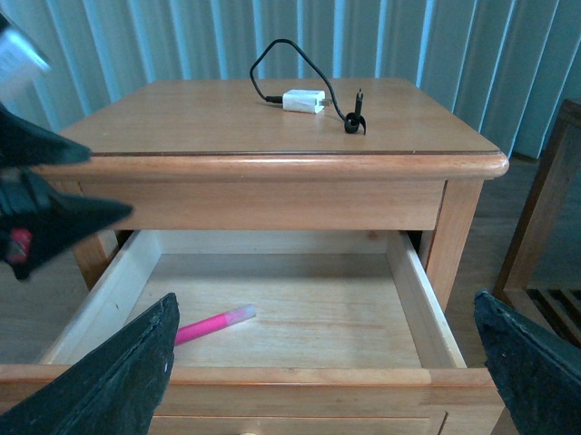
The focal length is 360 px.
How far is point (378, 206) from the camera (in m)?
0.372
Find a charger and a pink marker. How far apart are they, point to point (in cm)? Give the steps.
Charger: at (304, 101), depth ≈ 46.1 cm
Pink marker: at (213, 324), depth ≈ 41.6 cm
Gap across the image ≈ 29.4 cm
Depth gap = 46.1 - 41.6 = 4.5 cm
Straight-line distance = √(gap across the image² + depth gap²) = √(29.4² + 4.5²) = 29.7 cm
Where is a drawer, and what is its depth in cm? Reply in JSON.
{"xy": [273, 375], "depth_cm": 24.6}
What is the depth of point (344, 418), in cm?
26.1
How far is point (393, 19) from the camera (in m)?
1.243
